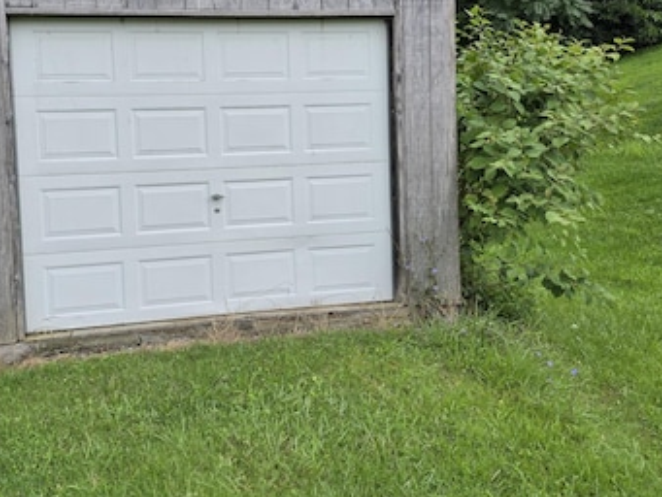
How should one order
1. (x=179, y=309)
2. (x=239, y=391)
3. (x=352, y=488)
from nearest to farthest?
(x=352, y=488) < (x=239, y=391) < (x=179, y=309)

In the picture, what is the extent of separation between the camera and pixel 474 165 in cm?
520

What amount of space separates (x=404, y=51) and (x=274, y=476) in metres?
3.15

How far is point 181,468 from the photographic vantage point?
331 centimetres

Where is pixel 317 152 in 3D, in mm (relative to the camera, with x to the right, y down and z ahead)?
(-102, -685, 5192)

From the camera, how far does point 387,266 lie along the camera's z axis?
17.9 ft

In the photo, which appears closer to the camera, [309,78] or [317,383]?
[317,383]

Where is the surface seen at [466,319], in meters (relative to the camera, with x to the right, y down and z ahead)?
(0.92, 0.47, 5.30)

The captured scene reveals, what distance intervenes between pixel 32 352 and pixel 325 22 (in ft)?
9.82

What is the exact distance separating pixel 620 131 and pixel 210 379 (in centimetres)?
318

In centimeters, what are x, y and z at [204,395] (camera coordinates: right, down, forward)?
(-70, 80, 405)

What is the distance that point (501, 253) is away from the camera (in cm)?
620

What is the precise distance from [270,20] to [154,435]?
2871mm

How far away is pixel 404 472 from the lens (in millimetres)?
3377

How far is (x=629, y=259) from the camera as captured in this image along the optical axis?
712cm

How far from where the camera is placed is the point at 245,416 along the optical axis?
3796 mm

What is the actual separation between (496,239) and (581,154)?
83 centimetres

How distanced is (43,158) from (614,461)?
11.7 ft

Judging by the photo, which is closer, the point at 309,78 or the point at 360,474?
the point at 360,474

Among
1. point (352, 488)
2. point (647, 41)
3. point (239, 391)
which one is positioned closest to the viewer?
point (352, 488)

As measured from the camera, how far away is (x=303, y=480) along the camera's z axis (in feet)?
10.8

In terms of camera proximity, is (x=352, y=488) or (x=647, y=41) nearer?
(x=352, y=488)

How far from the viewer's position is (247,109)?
499cm
